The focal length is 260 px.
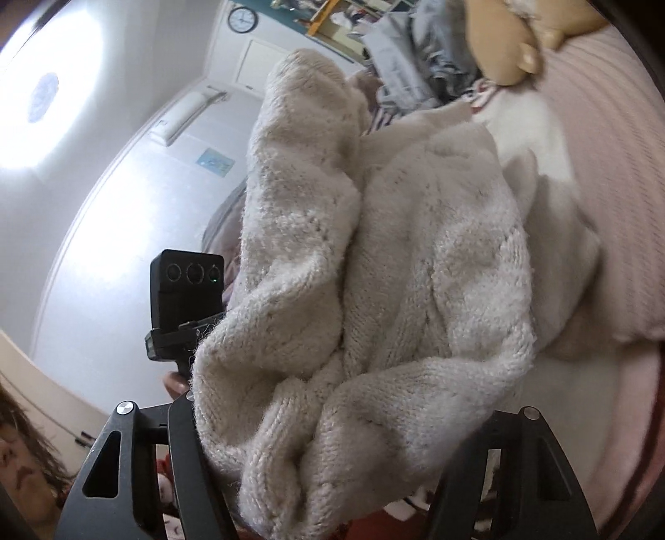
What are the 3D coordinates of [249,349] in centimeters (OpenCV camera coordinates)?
(-2.0, 1.7, 6.1)

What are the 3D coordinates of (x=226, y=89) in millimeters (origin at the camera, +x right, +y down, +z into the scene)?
(-1482, -2826, 2753)

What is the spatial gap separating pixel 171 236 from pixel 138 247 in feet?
1.247

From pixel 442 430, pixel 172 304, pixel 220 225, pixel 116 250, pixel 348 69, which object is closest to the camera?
pixel 442 430

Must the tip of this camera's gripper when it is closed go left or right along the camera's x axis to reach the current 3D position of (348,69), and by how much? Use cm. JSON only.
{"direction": "right", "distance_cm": 24.1}

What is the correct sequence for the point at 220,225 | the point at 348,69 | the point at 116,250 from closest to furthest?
1. the point at 220,225
2. the point at 116,250
3. the point at 348,69

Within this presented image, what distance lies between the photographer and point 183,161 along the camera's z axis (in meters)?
2.396

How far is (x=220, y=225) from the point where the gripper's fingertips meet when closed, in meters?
0.739

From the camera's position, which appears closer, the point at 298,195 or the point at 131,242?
the point at 298,195

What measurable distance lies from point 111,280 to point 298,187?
108.44 inches

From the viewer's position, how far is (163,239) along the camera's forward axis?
2204 millimetres

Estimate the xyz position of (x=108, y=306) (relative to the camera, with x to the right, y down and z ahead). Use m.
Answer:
(-2.115, 0.245, 1.783)

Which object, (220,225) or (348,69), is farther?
(348,69)

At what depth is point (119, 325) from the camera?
1826mm

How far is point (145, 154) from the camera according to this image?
7.040ft

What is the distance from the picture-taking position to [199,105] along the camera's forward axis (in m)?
2.449

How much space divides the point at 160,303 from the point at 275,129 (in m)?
0.201

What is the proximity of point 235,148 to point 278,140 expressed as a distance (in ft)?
10.910

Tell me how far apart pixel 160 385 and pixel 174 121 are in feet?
9.678

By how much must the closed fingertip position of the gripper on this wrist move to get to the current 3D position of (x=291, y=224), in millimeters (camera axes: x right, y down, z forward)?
(-11, -52, -62)

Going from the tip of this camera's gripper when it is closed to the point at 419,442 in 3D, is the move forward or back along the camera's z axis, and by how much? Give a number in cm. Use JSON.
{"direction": "back", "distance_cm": 7.4}

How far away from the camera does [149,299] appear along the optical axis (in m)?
2.038

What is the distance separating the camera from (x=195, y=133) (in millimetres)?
2493

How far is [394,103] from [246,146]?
2848 mm

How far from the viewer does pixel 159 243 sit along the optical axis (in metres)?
2.180

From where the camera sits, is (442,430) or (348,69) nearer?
(442,430)

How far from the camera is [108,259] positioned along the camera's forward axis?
1848 mm
